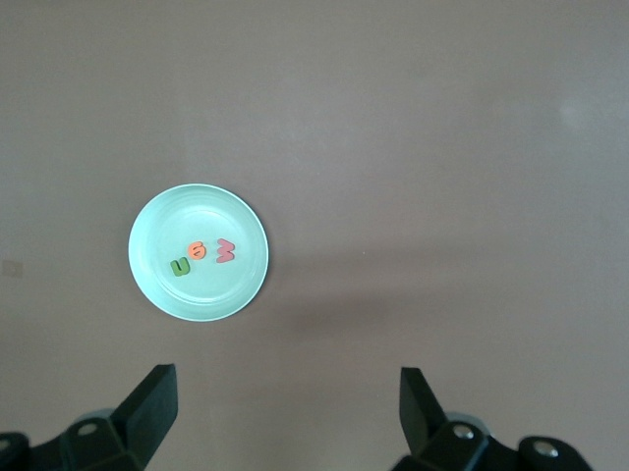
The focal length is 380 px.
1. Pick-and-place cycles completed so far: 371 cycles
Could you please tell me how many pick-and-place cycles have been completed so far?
371 cycles
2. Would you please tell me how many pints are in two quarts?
Four pints
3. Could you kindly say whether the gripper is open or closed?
It is open.
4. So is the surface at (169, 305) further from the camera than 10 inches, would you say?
yep
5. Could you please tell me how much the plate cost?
Sorry, the photo can't show that.
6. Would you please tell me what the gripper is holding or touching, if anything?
The gripper doesn't appear to be holding or touching anything.
